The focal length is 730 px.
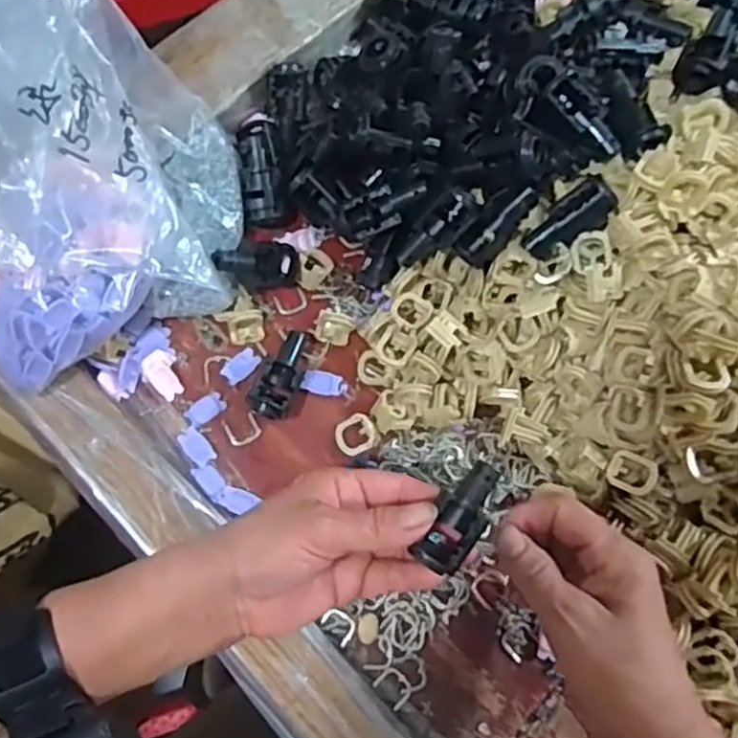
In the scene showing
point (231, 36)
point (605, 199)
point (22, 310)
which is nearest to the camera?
point (22, 310)

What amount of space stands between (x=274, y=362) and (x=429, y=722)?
8.59 inches

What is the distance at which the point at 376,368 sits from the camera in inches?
17.91

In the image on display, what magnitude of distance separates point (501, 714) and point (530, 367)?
0.639 feet

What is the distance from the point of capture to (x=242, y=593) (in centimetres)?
31.9

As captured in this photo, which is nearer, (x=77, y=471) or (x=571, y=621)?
(x=571, y=621)

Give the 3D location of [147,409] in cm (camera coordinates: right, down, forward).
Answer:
(-13.6, 2.5, 43.1)

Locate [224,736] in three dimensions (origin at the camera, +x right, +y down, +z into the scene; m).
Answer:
(-0.099, 0.251, 0.485)

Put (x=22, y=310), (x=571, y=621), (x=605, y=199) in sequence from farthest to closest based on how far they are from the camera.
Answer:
(x=605, y=199) → (x=22, y=310) → (x=571, y=621)

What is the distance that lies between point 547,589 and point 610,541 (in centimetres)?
3.6

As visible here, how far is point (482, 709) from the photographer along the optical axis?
16.06 inches

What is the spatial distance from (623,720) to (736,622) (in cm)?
14.2

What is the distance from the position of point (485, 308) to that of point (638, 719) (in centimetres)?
23.3

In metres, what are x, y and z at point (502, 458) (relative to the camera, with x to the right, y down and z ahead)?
(0.077, 0.054, 0.443)

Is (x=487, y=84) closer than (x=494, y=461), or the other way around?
(x=494, y=461)

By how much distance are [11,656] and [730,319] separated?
0.386 meters

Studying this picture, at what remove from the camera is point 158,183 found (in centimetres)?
37.9

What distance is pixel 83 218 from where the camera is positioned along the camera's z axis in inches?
15.31

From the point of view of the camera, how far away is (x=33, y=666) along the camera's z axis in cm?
29.4

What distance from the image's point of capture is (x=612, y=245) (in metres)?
0.437

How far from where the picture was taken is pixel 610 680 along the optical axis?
12.44 inches

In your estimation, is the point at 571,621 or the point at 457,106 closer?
the point at 571,621

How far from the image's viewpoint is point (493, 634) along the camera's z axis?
41.9cm
